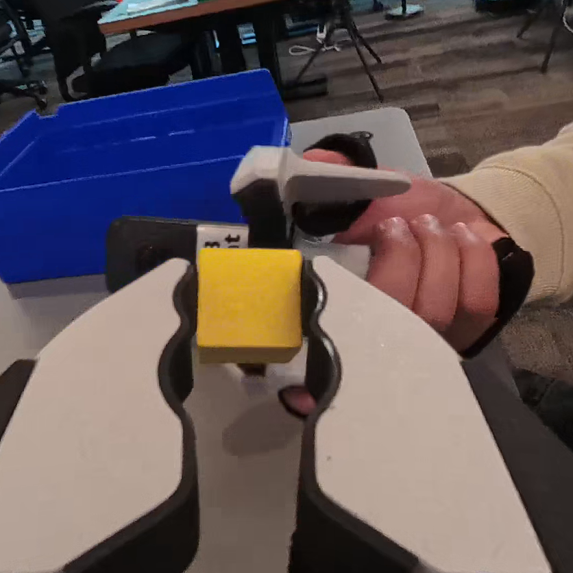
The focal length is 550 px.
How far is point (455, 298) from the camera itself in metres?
0.24

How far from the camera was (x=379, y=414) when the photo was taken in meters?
0.08

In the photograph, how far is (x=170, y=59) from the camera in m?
2.26

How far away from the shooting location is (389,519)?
0.222ft

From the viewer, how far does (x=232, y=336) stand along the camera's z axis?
0.13 metres

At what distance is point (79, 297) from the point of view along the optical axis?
49.1cm

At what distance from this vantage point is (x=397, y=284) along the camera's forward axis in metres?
0.23
